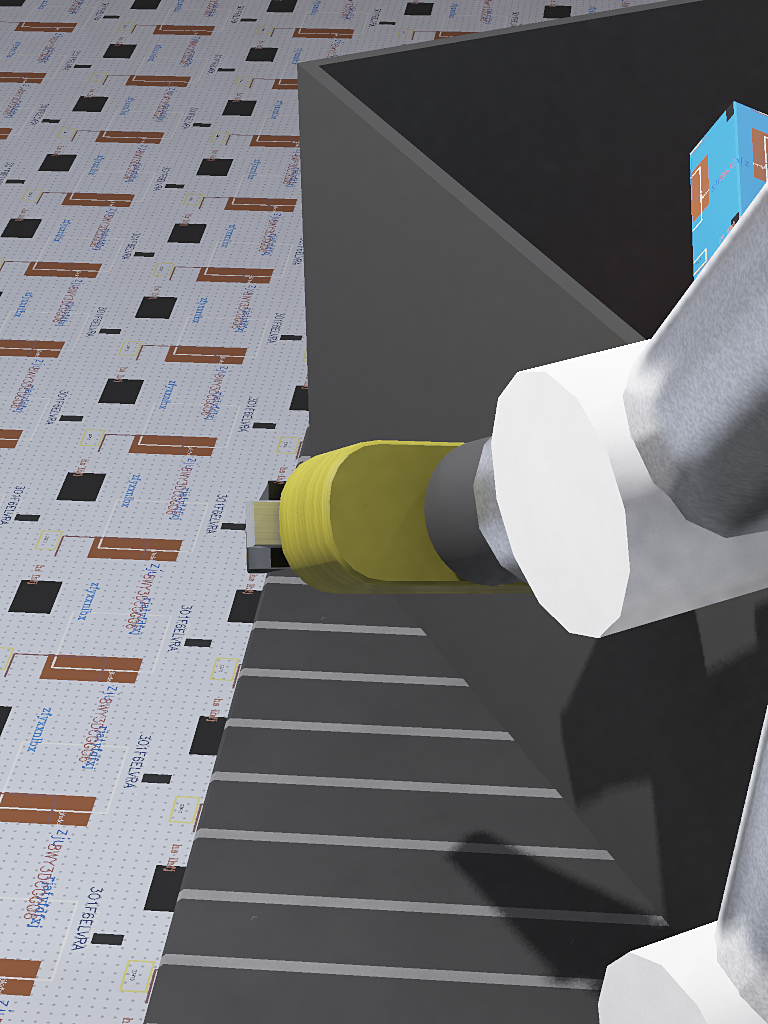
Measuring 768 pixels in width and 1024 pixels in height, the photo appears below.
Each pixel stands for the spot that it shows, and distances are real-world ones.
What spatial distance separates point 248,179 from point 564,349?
2273 millimetres

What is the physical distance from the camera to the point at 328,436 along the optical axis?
3.829 feet

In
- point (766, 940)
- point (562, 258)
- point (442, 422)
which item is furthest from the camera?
point (562, 258)

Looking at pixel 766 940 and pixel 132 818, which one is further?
pixel 132 818

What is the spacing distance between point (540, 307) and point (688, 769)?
176mm

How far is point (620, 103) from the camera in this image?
1.17 meters

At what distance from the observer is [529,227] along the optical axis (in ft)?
3.87

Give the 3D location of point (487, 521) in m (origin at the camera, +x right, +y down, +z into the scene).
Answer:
(0.031, 0.003, 0.756)

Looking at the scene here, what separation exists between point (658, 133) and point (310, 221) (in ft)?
0.59

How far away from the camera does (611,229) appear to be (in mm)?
1199

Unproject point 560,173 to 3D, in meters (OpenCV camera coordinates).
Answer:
(0.082, -0.158, 1.172)

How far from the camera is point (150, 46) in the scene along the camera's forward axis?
3.56 m

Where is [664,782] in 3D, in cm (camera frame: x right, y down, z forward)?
(10.2, 9.8, 91.0)

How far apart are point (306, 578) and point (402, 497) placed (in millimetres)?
44

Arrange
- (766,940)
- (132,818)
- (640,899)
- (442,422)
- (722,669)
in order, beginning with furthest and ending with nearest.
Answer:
(132,818)
(442,422)
(640,899)
(722,669)
(766,940)

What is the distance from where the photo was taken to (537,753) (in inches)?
40.01

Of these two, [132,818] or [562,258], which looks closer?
[562,258]

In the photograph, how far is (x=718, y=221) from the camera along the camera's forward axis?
1.02m

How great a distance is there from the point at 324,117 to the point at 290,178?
2.08 meters

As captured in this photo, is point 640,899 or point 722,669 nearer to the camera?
point 722,669

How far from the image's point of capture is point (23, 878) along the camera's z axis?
1959 millimetres

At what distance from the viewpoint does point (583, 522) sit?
68.5 cm

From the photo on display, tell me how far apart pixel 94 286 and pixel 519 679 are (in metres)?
1.93
